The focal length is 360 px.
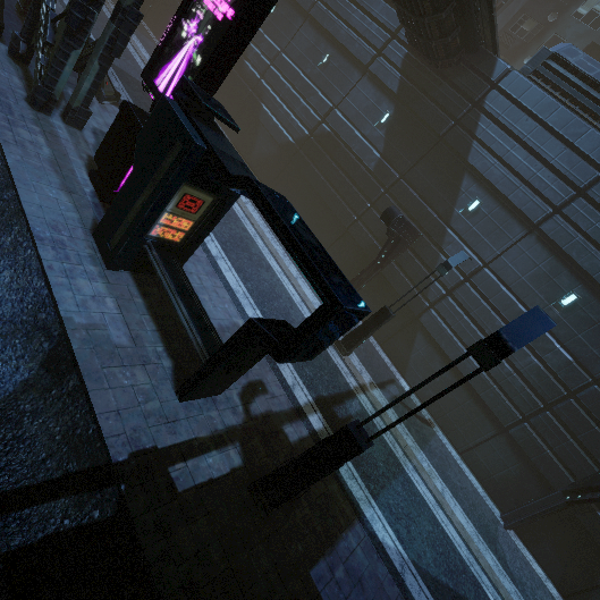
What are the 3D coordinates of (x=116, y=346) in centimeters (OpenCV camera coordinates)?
(-345, 89, 665)

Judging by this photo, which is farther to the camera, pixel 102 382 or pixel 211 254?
pixel 211 254

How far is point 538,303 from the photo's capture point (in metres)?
15.2

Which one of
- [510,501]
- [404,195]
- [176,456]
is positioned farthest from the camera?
[404,195]

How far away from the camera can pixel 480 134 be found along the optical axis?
1673 cm

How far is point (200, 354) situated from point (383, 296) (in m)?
13.3

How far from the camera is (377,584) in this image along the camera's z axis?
729 centimetres

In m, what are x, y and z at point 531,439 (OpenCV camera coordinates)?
(9.30, 5.66, 14.62)

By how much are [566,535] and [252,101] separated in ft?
90.4

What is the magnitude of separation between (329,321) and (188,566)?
4.06 m

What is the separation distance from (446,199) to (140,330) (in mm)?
15201

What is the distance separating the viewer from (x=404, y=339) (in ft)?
58.5

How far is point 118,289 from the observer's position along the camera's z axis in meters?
7.71

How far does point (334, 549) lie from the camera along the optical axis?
23.3 feet

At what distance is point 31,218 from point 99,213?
1.85 meters

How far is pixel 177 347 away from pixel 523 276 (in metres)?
14.4

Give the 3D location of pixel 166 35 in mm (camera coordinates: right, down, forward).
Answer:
(-3085, -6022, 8579)

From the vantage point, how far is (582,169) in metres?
14.7

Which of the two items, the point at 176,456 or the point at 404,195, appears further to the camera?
the point at 404,195

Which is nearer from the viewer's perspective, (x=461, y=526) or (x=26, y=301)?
(x=26, y=301)

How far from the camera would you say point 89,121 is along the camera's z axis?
11952mm

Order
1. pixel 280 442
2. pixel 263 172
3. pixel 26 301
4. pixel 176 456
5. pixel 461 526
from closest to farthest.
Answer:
pixel 176 456
pixel 26 301
pixel 280 442
pixel 461 526
pixel 263 172

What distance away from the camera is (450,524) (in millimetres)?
11325
